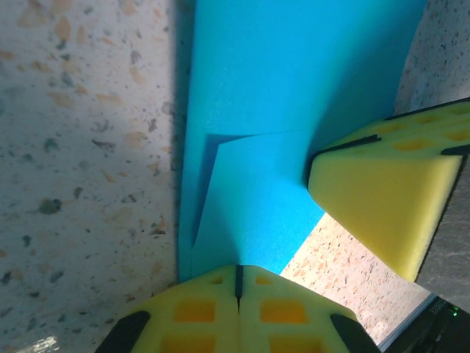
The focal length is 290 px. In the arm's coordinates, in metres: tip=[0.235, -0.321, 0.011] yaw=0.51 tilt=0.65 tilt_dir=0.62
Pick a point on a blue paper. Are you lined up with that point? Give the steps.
Blue paper: at (311, 68)
Spot straight below the gripper: (235, 277)
Gap right in the image ≈ 0.025 m
Gap up in the image ≈ 0.064 m
Image right, in the arm's axes = (cos(yaw), sin(yaw)) = (cos(0.51), sin(0.51)) = (0.873, 0.488)
Image up, in the arm's axes = (-sin(yaw), cos(yaw)) = (-0.488, 0.873)
Move = gap right · image right + gap up · image up = 0.025 · (0.873, 0.488) + 0.064 · (-0.488, 0.873) = (-0.009, 0.068) m
Target = tip + move = (0.235, -0.321) + (-0.009, 0.068) = (0.226, -0.253) m
Distance to move = √((-0.009)² + 0.068²) = 0.069 m
Lined up (within 0.02 m)? 0.069 ≥ 0.02, so no
